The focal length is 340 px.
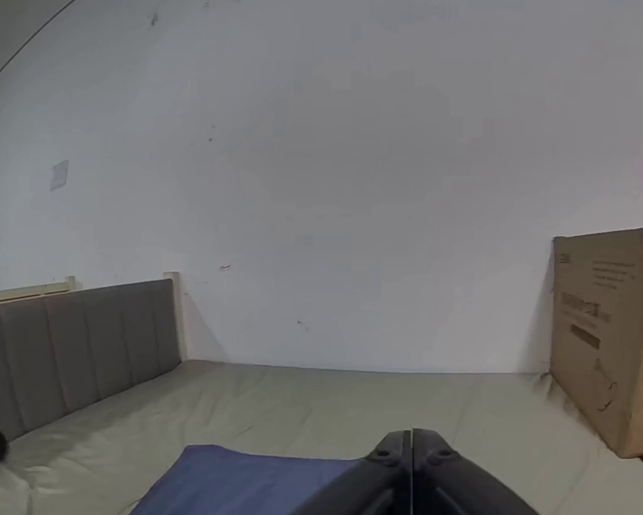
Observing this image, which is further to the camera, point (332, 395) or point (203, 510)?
point (332, 395)

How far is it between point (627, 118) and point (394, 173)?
37.38 inches

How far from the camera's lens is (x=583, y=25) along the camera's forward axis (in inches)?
35.75

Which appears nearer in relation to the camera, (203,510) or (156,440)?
(203,510)

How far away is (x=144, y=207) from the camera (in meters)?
1.54

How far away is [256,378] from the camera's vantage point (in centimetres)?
118.0

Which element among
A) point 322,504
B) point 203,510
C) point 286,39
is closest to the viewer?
point 322,504

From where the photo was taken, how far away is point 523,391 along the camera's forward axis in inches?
33.96

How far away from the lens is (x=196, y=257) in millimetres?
1445

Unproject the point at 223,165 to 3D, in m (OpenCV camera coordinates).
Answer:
(-0.421, -0.380, 1.399)

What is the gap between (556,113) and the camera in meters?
0.98

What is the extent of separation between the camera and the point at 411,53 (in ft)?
3.79

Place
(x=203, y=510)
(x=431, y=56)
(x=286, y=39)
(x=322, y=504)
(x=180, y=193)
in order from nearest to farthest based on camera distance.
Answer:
1. (x=322, y=504)
2. (x=203, y=510)
3. (x=431, y=56)
4. (x=286, y=39)
5. (x=180, y=193)

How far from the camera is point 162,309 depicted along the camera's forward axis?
1346 mm

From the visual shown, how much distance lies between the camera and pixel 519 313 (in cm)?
104.7

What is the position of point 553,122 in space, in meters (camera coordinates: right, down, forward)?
(0.801, -0.523, 0.987)

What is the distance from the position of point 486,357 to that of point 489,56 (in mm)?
1147

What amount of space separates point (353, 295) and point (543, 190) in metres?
0.78

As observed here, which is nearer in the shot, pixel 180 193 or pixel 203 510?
pixel 203 510

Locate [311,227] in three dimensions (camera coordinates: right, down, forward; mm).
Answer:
(-38, -112, 1279)

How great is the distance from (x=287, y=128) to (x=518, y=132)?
2.842 feet

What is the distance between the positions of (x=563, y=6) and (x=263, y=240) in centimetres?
157.8

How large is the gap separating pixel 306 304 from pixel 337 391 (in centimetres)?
37.5
